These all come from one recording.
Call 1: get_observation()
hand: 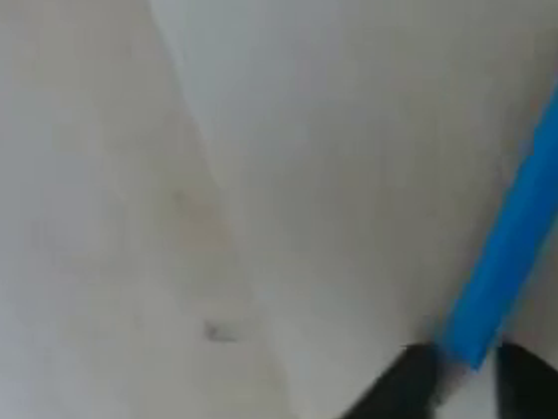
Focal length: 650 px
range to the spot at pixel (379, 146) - 9.7 centimetres
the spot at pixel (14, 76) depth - 11.3 centimetres
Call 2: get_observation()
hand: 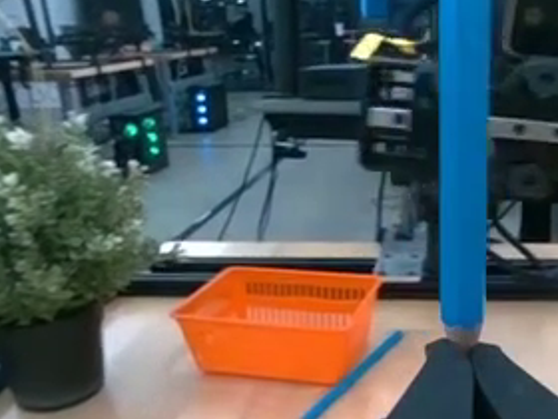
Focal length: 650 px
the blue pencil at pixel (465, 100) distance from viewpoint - 10.5 centimetres
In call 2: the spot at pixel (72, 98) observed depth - 461.0 centimetres
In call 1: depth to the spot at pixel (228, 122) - 10.4 centimetres
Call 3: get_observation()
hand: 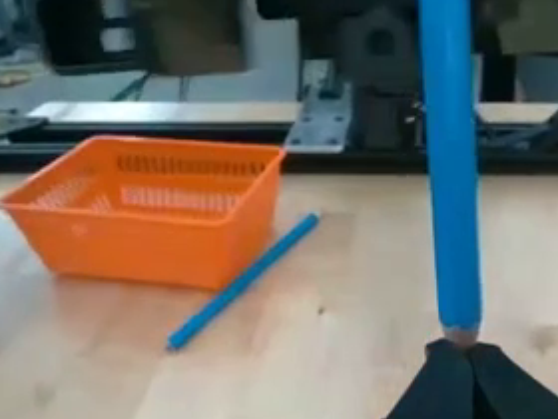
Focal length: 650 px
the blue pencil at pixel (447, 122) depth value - 10.3 centimetres
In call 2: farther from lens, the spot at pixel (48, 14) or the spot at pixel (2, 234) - The spot at pixel (48, 14)
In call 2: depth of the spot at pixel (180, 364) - 58.3 centimetres
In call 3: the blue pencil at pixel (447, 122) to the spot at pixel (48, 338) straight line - 35.2 centimetres
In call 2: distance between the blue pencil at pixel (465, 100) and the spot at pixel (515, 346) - 49.3 centimetres
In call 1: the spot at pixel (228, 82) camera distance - 10.1 centimetres
